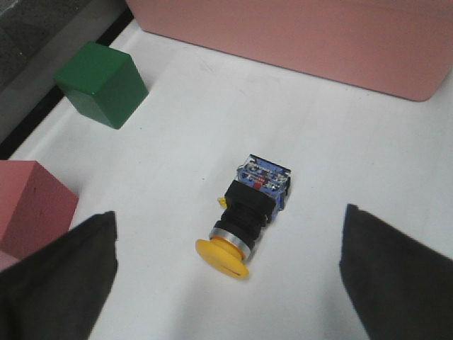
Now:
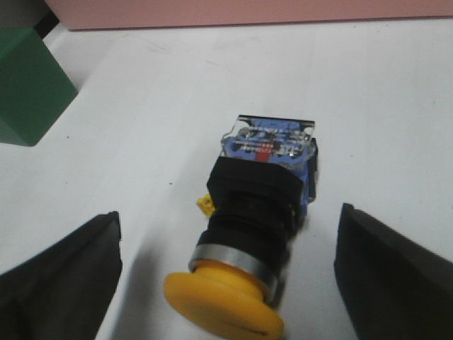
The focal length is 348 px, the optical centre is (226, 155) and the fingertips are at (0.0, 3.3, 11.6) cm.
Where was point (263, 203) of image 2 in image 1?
[251, 212]
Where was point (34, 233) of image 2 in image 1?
[120, 191]
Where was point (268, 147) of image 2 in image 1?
[261, 181]
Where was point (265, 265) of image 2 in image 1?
[245, 244]
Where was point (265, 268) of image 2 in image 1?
[245, 245]
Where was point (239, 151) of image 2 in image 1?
[245, 179]
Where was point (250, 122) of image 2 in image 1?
[256, 160]
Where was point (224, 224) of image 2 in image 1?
[229, 220]
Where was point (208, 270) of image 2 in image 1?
[217, 241]
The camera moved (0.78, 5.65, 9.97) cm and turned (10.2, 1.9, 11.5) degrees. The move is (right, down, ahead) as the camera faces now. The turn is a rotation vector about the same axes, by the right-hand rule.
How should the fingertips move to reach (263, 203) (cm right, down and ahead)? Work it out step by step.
Match in image 1: (251, 212)
Lens distortion: small
Corrected for the turn = (251, 212) rotated by (-10.2, -1.9, -11.5) degrees = (258, 272)
Shift in y = 272 - 203 = 69 px
Pixels from centre = 272 - 155 = 117 px
Depth = (focal length * move down - pixels from centre * move ahead) / shift = (348 * 5.65 - 117 * 9.97) / 69 = (1966.2 - 1166.49) / 69 = 799.71 / 69 = 11.6 cm
Right of the camera = (x - centre x) * depth / focal length = (263 - 226) * 11.6 / 348 = 1.2 cm
Down from the camera = (y - centre y) * depth / focal length = (203 - 155) * 11.6 / 348 = 1.6 cm
From the fingertips = (right, down, depth) - fingertips = (1.2, 1.6, 11.6) - (0.0, 3.3, 11.6) = (1.2, -1.7, 0.0) cm
Is that point where the fingertips would close? maybe
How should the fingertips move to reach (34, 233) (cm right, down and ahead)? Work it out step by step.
Match in image 1: (120, 191)
Lens distortion: small
Corrected for the turn = (120, 191) rotated by (-10.2, -1.9, -11.5) degrees = (119, 279)
Shift in x = 119 - 34 = 85 px
Pixels from centre = 119 - 226 = -107 px
Depth = (focal length * move right - pixels from centre * move ahead) / shift = (348 * 0.78 - (-107) * 9.97) / 85 = (271.44 - (-1066.79)) / 85 = 1338.23 / 85 = 15.7 cm
Right of the camera = (x - centre x) * depth / focal length = (34 - 226) * 15.7 / 348 = -8.7 cm
Down from the camera = (y - centre y) * depth / focal length = (233 - 155) * 15.7 / 348 = 3.5 cm
From the fingertips = (right, down, depth) - fingertips = (-8.7, 3.5, 15.7) - (0.0, 3.3, 11.6) = (-8.7, 0.2, 4.1) cm
Is that point where the fingertips would close? no
